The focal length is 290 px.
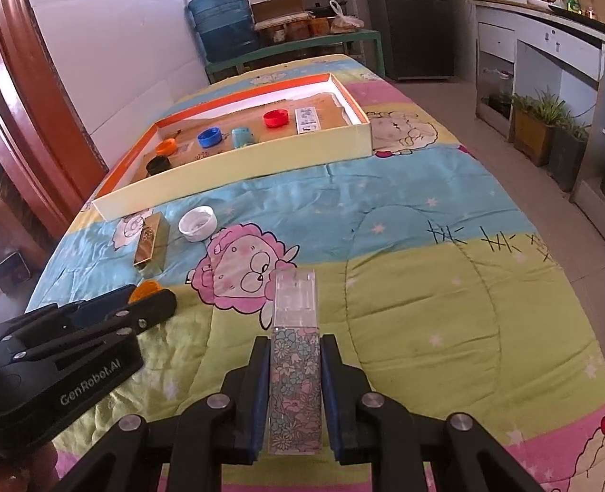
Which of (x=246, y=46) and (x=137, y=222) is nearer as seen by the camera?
(x=137, y=222)

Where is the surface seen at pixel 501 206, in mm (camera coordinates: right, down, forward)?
(150, -33, 183)

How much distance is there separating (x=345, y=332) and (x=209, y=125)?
38.8cm

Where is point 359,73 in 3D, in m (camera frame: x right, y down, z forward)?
(0.111, -0.338, 0.493)

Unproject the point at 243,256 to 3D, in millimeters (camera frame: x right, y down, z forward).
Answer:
(-40, 7, 197)

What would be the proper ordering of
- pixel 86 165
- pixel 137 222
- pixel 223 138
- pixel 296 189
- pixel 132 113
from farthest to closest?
pixel 132 113
pixel 86 165
pixel 223 138
pixel 137 222
pixel 296 189

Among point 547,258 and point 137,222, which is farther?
point 137,222

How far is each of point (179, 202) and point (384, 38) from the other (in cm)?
236.3

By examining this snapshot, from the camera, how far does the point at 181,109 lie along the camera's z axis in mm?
585

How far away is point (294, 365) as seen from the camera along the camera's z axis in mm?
104

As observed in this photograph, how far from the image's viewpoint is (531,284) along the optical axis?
5.32 inches

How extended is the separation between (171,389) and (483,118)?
6.122 ft

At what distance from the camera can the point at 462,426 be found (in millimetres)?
59

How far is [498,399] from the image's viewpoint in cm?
9.9

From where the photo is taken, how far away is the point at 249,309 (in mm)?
166

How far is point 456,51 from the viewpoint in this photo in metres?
1.820

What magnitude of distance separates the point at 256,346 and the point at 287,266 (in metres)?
0.078

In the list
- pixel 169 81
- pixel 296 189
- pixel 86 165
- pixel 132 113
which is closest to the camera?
pixel 296 189

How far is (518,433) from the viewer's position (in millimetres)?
84

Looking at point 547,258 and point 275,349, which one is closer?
point 275,349

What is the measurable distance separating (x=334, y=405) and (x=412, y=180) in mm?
193

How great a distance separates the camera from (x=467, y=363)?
0.117m

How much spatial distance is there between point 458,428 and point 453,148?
259mm
